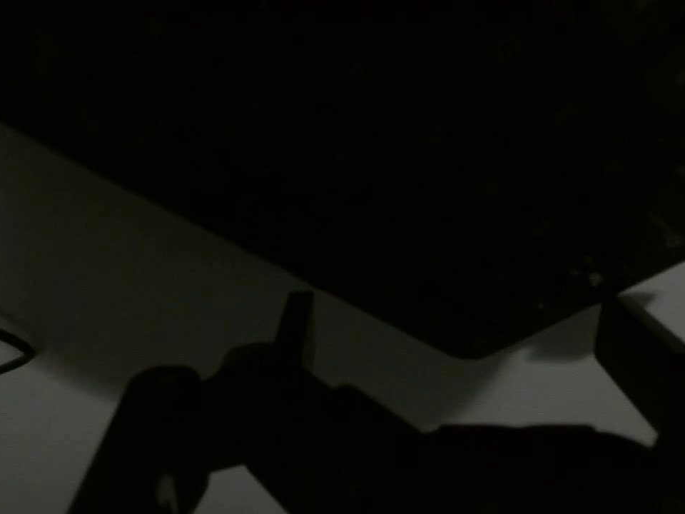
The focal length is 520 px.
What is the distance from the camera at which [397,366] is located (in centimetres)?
22.2

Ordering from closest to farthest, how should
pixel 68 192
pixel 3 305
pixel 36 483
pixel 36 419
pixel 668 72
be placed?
pixel 668 72
pixel 68 192
pixel 3 305
pixel 36 419
pixel 36 483

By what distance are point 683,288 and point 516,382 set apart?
0.280ft

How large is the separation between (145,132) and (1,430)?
0.865 ft

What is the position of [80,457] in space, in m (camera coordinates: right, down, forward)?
(-0.161, 0.124, 0.326)

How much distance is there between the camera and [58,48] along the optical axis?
9.1cm

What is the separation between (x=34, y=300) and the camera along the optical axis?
181mm

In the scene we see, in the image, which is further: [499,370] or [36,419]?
[36,419]

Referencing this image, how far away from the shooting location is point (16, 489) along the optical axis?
39.5cm

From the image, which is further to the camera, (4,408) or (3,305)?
(4,408)

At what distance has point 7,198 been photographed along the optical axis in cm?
14.0

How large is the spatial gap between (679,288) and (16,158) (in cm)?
20.1

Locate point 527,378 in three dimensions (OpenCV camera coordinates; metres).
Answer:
(0.083, 0.054, 0.232)

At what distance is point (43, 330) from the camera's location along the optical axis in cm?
19.8

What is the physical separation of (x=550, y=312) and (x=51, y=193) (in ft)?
0.470

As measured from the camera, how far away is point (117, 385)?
0.239 m

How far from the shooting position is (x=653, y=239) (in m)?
0.132

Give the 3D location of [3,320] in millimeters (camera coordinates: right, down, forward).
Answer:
(-123, 23, 193)

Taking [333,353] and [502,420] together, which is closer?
[333,353]

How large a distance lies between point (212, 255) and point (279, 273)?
0.022m

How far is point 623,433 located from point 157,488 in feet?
0.937

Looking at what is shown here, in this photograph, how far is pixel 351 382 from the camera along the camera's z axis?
0.767 ft

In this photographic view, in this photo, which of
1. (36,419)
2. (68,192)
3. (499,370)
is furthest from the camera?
(36,419)
